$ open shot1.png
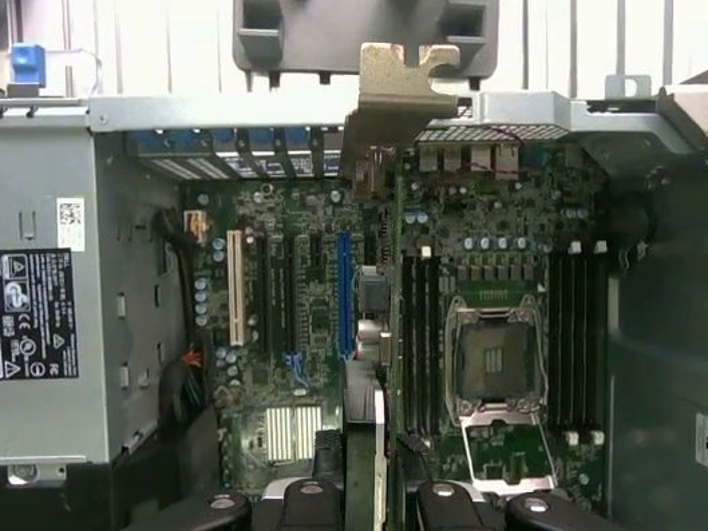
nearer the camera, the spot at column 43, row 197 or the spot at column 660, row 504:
The spot at column 43, row 197
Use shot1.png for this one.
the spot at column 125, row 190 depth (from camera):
29 cm
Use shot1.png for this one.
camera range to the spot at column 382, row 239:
41 cm
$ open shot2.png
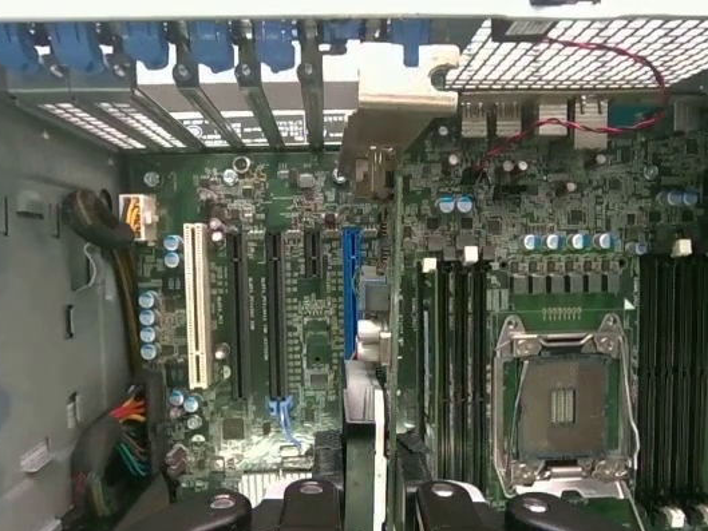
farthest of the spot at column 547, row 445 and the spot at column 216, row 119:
The spot at column 547, row 445
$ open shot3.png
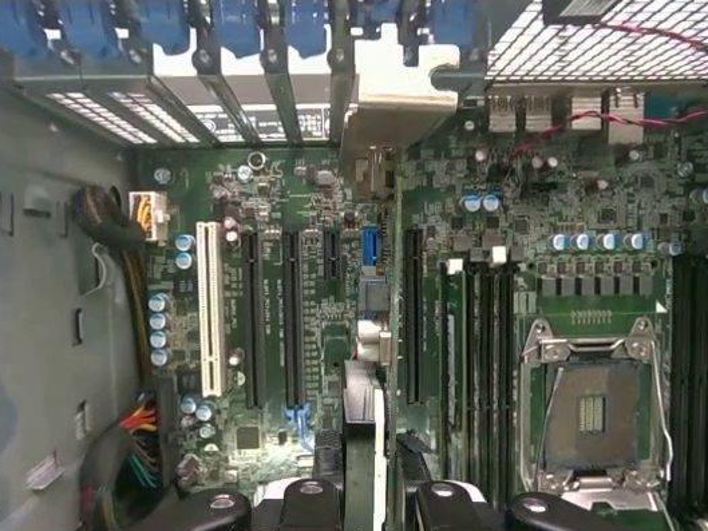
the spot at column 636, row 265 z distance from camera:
28 cm
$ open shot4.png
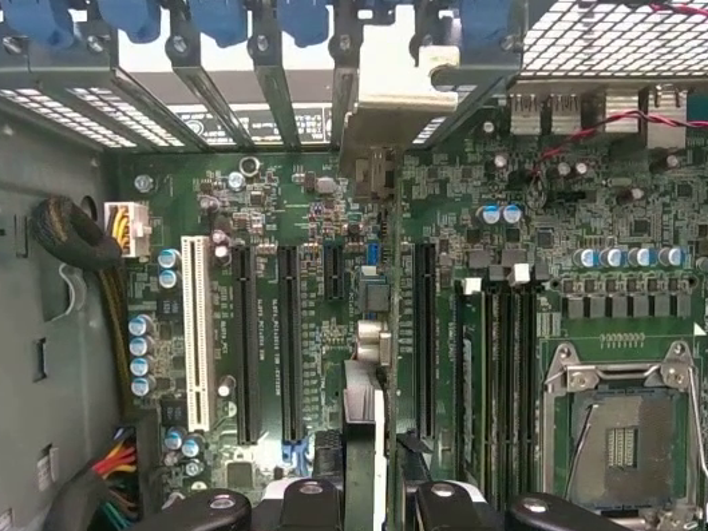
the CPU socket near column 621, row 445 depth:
25 cm
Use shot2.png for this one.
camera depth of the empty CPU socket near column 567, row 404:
29 cm
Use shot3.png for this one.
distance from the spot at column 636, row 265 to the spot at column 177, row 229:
24 cm
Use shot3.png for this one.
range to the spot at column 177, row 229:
27 cm
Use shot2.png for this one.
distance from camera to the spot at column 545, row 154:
29 cm
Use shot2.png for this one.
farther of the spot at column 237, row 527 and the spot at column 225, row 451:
The spot at column 225, row 451
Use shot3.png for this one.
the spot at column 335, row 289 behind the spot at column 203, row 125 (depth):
5 cm
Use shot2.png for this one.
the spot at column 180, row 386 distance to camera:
28 cm
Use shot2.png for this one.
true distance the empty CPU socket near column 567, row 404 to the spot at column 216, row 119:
24 cm
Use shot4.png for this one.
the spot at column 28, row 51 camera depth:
13 cm
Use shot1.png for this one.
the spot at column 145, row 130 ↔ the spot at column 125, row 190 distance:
4 cm
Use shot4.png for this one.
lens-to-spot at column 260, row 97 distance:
16 cm
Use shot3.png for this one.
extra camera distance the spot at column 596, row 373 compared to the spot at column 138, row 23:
12 cm
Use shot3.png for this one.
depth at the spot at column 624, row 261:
28 cm
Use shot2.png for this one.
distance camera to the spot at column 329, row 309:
29 cm
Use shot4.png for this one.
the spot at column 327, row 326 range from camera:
24 cm
